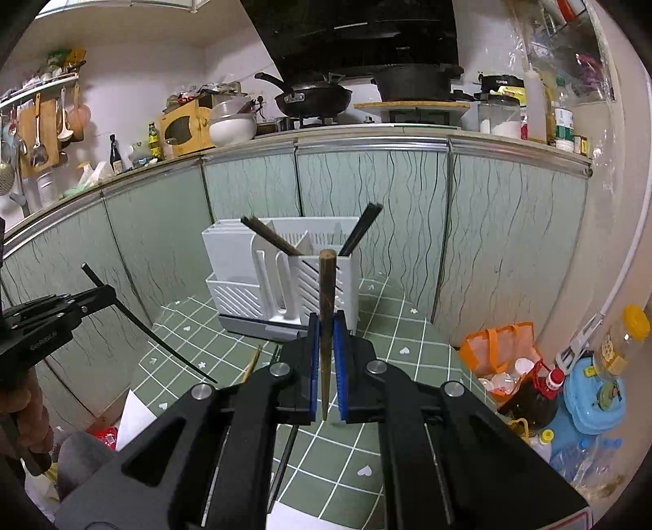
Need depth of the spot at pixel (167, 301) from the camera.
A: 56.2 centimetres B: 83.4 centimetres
B: 83.4 centimetres

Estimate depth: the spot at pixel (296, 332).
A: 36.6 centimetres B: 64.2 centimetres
A: 36.6 centimetres

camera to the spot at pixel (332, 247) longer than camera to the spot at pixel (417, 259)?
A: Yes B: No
B: No

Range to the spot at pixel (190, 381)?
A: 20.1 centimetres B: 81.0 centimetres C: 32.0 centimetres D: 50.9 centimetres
C: 32.0 centimetres

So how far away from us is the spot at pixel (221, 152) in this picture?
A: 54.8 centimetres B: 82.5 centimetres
B: 82.5 centimetres

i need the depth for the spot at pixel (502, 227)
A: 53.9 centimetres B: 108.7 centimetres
A: 53.9 centimetres

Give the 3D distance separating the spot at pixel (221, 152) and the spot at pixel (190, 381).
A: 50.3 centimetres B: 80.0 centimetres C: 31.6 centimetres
B: 80.0 centimetres

